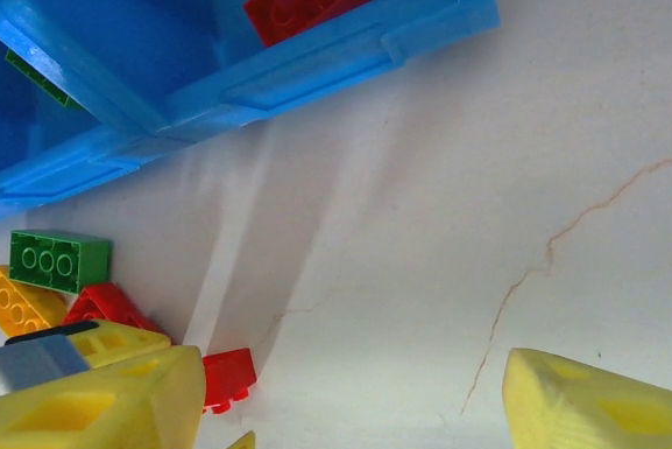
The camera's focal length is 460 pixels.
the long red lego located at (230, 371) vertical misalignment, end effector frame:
109 millimetres down
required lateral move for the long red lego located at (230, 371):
left
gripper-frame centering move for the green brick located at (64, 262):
175 millimetres to the left / 83 millimetres down
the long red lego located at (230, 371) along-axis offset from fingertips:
101 millimetres
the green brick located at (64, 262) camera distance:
276 millimetres
